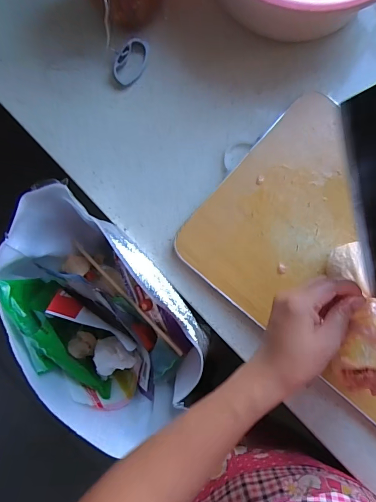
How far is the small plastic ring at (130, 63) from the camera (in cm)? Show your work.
Opposite edges: (136, 37), (123, 89)
Real size ≈ 7.2 cm
Size in the image = √((136 − 123)² + (89 − 37)²) = 54 px
Focal length ≈ 350 px
Distance = focal length × real size / size in the image = 350 × 7.2 / 54 = 46.7 cm
